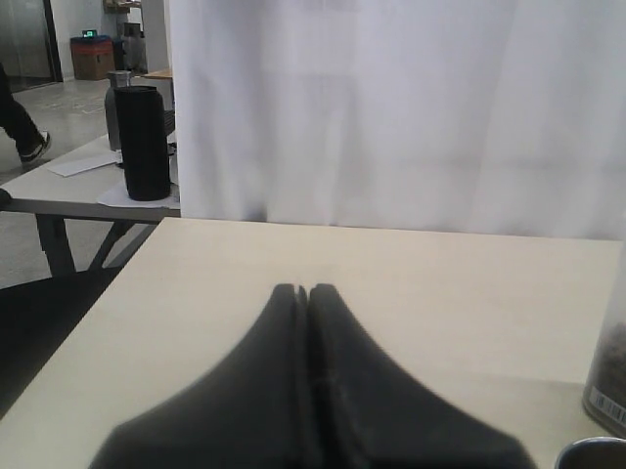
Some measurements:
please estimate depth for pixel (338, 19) It's about 56.7 cm away.
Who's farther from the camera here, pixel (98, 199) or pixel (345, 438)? That would be pixel (98, 199).
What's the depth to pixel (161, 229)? About 65.8 cm.
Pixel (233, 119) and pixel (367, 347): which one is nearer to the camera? Closer: pixel (367, 347)
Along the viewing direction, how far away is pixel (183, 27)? I'd estimate 57.4 cm.
